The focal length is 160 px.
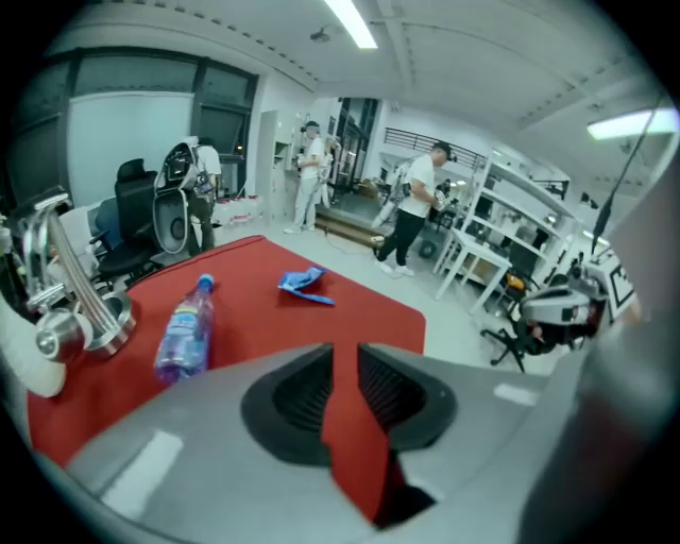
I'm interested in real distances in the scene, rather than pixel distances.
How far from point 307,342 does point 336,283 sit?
0.18 m

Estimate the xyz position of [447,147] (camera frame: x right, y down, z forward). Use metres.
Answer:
(1.096, -1.232, 1.258)

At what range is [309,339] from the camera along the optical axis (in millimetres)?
255

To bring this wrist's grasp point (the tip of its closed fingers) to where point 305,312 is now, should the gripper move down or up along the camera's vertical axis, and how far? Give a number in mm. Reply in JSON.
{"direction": "down", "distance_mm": 39}

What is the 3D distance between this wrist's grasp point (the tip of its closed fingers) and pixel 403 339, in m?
0.23

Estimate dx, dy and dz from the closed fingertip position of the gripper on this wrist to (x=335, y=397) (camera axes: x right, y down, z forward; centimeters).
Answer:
(-1.8, 12.7, 7.2)

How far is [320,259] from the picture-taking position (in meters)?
2.00

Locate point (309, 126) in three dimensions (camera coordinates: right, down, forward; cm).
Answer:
(-47.0, -201.0, 186.9)

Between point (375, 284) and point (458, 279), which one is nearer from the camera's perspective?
point (375, 284)

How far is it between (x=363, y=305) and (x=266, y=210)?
8.712 ft

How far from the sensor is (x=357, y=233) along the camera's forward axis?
277.7 centimetres

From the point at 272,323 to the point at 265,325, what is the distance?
0.01 metres

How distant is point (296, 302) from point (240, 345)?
0.14m

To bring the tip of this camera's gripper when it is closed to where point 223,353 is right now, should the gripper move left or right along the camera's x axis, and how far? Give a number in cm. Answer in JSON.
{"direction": "left", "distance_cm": 18.9}

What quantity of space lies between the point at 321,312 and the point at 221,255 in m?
0.34

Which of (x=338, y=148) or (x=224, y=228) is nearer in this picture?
(x=224, y=228)

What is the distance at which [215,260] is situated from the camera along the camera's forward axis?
369mm

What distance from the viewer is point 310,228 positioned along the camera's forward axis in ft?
8.89

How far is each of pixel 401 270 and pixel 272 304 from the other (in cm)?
204.7

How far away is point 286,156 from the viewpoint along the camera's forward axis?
7.273ft

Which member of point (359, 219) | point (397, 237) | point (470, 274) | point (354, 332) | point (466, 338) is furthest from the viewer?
point (359, 219)

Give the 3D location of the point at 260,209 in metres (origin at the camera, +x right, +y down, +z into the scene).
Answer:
(-1.353, -0.930, 2.425)

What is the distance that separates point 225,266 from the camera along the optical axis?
1.190ft

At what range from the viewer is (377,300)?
37.6cm

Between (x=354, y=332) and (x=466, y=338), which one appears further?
(x=466, y=338)

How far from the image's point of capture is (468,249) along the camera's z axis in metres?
1.37

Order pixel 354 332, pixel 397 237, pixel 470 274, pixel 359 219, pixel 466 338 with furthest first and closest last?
1. pixel 359 219
2. pixel 470 274
3. pixel 397 237
4. pixel 466 338
5. pixel 354 332
